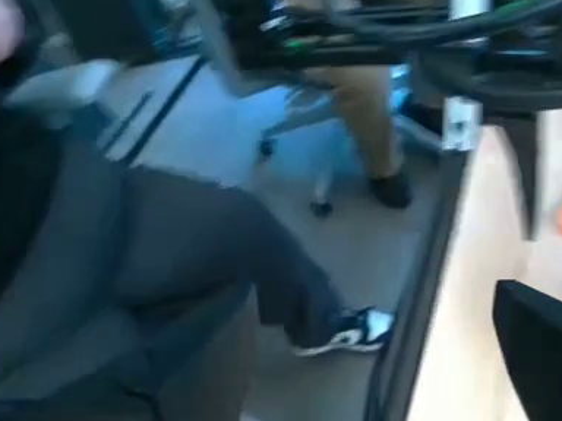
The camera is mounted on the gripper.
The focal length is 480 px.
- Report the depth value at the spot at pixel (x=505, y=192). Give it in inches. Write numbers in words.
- thirteen inches
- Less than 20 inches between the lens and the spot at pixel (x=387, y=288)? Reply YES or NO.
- NO
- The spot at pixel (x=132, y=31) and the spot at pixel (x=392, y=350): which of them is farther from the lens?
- the spot at pixel (x=132, y=31)
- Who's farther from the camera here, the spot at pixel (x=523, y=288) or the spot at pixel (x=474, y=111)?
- the spot at pixel (x=474, y=111)
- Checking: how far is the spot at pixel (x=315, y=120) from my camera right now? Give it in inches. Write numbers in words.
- sixty-three inches
